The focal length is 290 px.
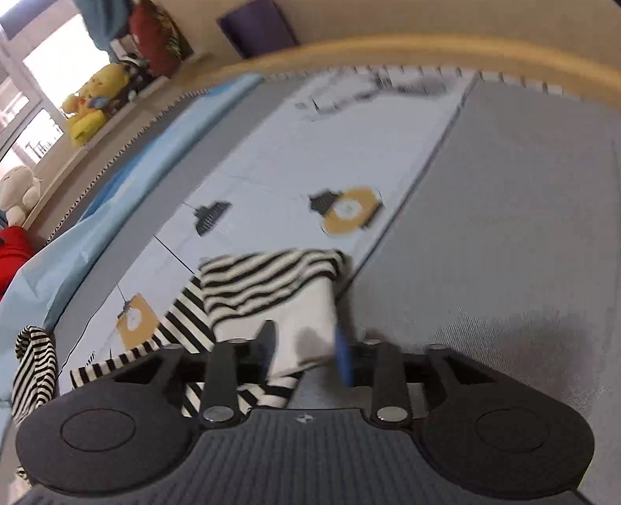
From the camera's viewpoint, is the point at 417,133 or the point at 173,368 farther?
the point at 417,133

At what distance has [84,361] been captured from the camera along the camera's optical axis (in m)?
0.33

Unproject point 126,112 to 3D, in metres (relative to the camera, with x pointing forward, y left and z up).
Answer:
(0.880, 0.700, 0.541)

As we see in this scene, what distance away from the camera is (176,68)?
919 millimetres

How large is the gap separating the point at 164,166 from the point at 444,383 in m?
0.63

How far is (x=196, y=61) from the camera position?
0.95 m

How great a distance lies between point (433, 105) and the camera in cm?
31.7

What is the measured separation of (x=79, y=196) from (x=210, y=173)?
0.81 metres

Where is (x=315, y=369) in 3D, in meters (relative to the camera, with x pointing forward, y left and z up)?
(0.197, -0.004, -0.082)

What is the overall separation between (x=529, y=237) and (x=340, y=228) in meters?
0.17

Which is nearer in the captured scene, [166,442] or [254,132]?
[166,442]

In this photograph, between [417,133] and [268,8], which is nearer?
[417,133]

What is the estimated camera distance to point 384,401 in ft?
0.20

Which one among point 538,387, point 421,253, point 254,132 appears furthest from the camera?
point 254,132

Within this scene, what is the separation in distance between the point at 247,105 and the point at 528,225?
57.4 cm

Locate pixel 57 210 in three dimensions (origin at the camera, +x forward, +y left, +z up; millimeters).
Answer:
(803, 950, 167)

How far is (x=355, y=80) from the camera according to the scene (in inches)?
17.07

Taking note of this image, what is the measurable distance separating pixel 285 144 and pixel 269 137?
0.05m

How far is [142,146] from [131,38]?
873mm

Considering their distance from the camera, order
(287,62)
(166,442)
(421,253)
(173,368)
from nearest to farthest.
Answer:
(166,442)
(173,368)
(421,253)
(287,62)

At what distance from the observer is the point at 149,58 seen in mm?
870

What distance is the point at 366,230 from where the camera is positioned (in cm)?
25.3

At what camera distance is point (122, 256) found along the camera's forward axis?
43.8 cm
